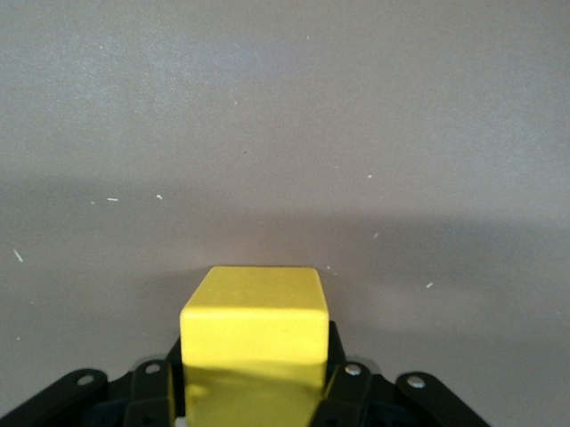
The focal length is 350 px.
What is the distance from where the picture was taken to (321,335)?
4.77 inches

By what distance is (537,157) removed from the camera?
0.15 meters

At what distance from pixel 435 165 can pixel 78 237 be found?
6.48 inches

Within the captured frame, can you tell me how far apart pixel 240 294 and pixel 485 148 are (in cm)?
12.2

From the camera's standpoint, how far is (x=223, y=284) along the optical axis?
0.14m

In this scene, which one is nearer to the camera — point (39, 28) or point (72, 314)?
point (39, 28)

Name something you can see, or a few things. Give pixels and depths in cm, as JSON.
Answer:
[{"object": "block", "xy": [254, 317], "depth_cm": 11.9}]

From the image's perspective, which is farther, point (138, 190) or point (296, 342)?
point (138, 190)

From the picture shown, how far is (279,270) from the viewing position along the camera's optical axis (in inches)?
6.14

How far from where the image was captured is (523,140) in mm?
149

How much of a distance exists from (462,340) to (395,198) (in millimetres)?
78

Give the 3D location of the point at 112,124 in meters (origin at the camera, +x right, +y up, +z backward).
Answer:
(-0.076, 0.040, -0.149)

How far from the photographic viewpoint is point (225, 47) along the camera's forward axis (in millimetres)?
143

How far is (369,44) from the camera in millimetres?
143

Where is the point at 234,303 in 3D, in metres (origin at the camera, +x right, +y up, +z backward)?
(-0.019, -0.032, -0.124)

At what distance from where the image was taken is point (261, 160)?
0.496 ft

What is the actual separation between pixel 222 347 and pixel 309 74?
0.11 m
